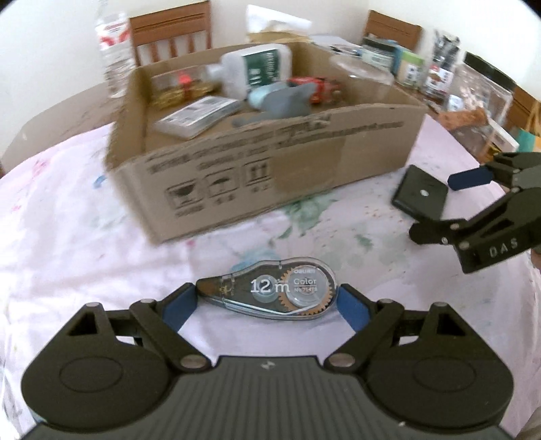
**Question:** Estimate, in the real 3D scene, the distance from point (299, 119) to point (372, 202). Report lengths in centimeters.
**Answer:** 10.6 cm

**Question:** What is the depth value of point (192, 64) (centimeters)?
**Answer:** Roughly 27.8 cm from the viewpoint.

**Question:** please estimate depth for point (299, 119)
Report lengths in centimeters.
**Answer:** Looks like 13.9 cm.

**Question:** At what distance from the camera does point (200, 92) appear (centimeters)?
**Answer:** Its depth is about 27.9 cm.

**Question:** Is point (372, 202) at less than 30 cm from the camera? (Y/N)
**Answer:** Y

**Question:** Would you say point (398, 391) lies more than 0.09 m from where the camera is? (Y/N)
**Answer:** N

